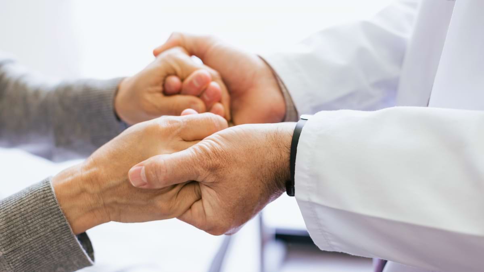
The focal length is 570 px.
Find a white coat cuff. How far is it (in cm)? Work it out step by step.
Pixel: (310, 190)
Opposite edges: (306, 123), (320, 248)
Apparent size = √((320 - 306)² + (248 - 123)²) = 126 px
Real size ≈ 12.5 cm
Depth = focal length · real size / apparent size = 570 · 12.5 / 126 = 56.5 cm
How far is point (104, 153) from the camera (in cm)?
64.9
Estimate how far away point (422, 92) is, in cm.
72.2
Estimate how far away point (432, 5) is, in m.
0.702
